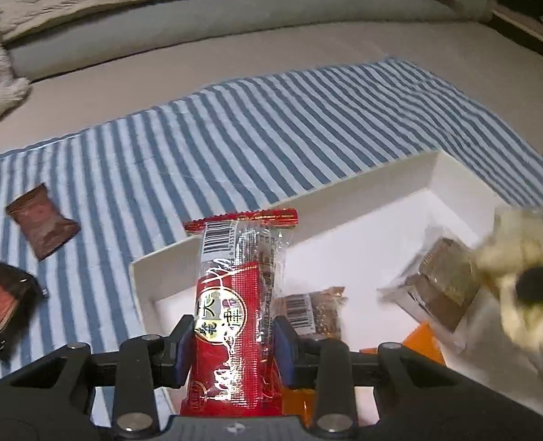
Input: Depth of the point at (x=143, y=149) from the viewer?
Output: 0.369 m
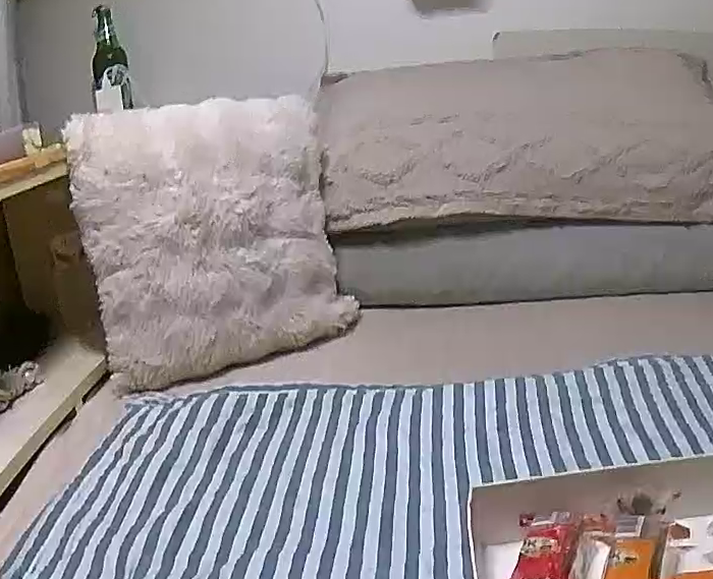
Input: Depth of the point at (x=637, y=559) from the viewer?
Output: 0.431 m
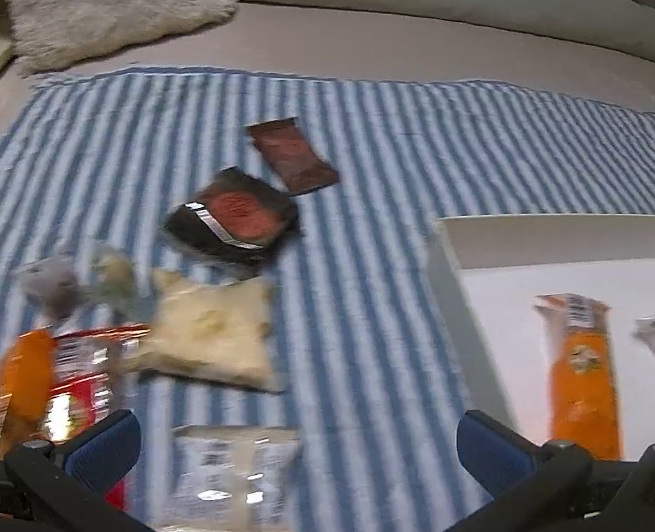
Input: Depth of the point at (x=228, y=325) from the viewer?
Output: 0.269 m
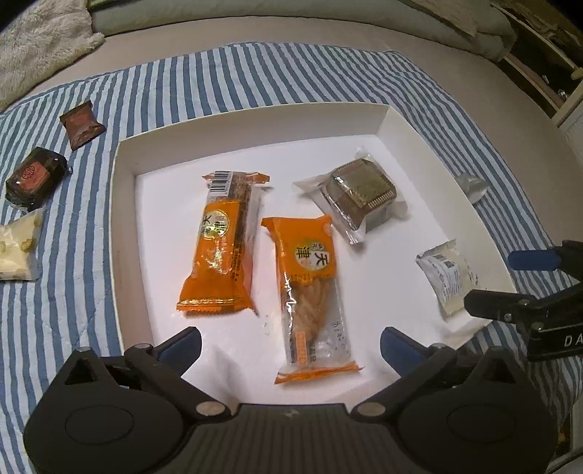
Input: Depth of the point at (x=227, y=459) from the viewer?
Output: 0.043 m
